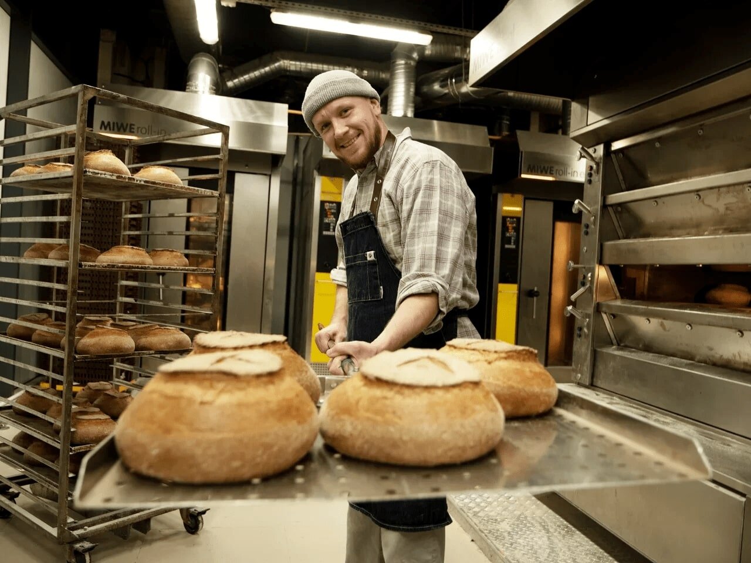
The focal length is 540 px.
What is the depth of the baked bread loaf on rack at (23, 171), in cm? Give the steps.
Endpoints: (11, 173), (41, 167)
Real span ≈ 13.6 cm
Span in pixels = √((41 − 11)² + (173 − 167)²) = 31 px
Distance = focal length × real span ÷ span in pixels = 540 × 13.6 ÷ 31 = 236.9 cm
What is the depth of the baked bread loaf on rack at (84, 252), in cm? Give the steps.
Endpoints: (50, 251), (100, 254)
Real span ≈ 22.8 cm
Span in pixels = √((100 − 50)² + (254 − 251)²) = 50 px
Distance = focal length × real span ÷ span in pixels = 540 × 22.8 ÷ 50 = 246.2 cm
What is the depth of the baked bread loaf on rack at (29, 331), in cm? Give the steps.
Endpoints: (7, 335), (51, 317)
Real span ≈ 21.5 cm
Span in pixels = √((51 − 7)² + (335 − 317)²) = 48 px
Distance = focal length × real span ÷ span in pixels = 540 × 21.5 ÷ 48 = 241.9 cm
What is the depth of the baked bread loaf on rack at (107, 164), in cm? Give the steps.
Endpoints: (83, 162), (129, 171)
Real span ≈ 18.7 cm
Span in pixels = √((129 − 83)² + (171 − 162)²) = 47 px
Distance = focal length × real span ÷ span in pixels = 540 × 18.7 ÷ 47 = 214.9 cm
